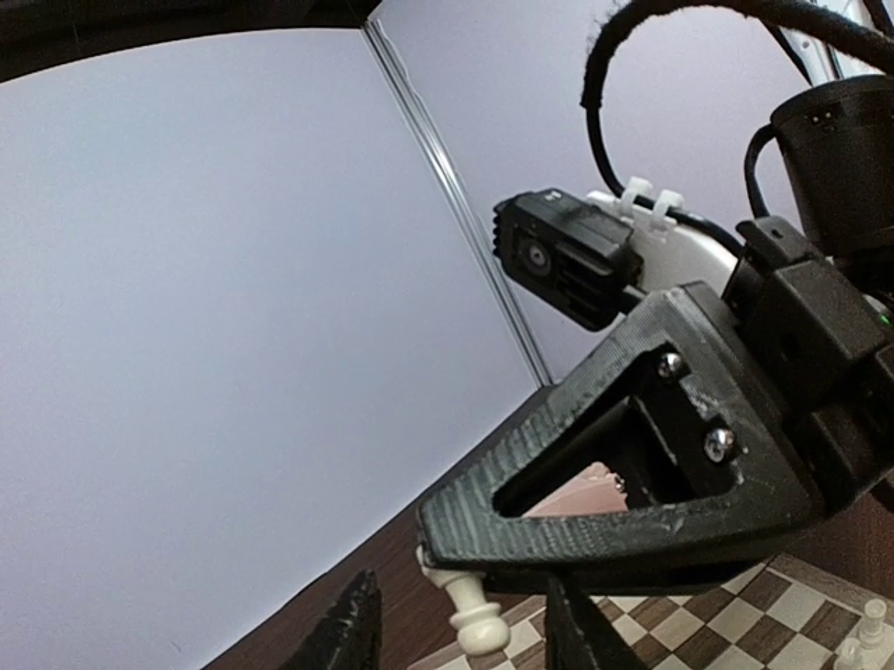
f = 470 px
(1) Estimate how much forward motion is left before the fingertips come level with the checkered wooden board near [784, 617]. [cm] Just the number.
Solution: 6.7
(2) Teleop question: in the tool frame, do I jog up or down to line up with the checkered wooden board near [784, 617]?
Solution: down
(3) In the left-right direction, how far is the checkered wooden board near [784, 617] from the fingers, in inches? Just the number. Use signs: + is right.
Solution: +8.1
